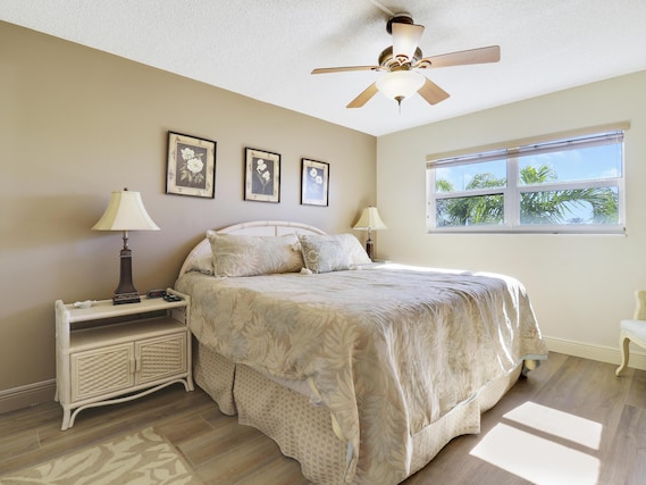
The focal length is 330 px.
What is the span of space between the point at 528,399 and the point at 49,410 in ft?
10.3

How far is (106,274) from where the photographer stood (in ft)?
7.90

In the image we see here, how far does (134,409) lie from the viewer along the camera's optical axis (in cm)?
207

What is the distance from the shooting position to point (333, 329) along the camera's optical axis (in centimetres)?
135

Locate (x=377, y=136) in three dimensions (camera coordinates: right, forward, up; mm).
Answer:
(753, 4566, 1470)

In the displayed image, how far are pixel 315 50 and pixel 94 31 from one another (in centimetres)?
146

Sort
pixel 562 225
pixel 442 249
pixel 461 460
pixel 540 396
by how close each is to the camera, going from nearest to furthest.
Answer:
pixel 461 460
pixel 540 396
pixel 562 225
pixel 442 249

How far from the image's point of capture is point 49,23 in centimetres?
206

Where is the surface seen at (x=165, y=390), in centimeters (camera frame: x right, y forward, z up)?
(-113, 234, -106)

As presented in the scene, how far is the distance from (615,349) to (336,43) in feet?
11.0

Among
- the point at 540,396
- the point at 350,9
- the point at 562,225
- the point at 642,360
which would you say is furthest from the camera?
the point at 562,225

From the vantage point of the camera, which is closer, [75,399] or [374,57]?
[75,399]

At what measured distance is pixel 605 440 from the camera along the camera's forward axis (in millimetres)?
1777

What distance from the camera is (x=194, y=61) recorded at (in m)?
2.53

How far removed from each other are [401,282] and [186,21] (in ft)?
7.10

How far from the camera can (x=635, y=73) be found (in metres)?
2.72

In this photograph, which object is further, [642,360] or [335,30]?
[642,360]

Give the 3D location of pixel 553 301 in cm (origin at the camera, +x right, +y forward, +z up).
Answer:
(221, 316, -57)

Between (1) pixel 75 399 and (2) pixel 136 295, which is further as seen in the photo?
(2) pixel 136 295

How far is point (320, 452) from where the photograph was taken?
144 centimetres

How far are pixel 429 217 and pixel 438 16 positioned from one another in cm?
243

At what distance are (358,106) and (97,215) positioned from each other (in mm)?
2120

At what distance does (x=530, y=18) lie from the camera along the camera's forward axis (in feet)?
6.62
